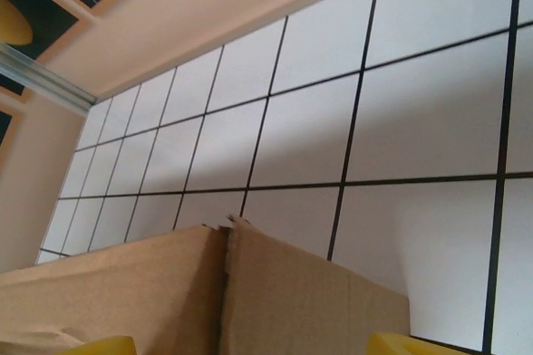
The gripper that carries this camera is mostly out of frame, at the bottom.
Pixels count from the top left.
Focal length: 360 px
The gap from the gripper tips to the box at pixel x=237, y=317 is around 1.0 centimetres.
